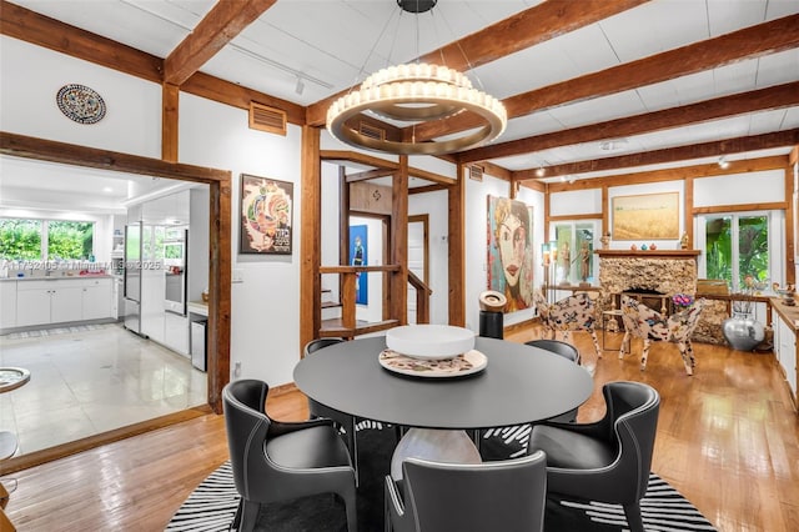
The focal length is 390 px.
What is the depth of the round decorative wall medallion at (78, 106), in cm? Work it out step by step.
Edges: (57, 104), (106, 105)
Physical size ~ 34.8 cm
Size in the image = sqrt((106 - 57)**2 + (105 - 104)**2) = 49 px
Depth = focal length * physical size / size in the image = 390 * 34.8 / 49 = 277.0 cm
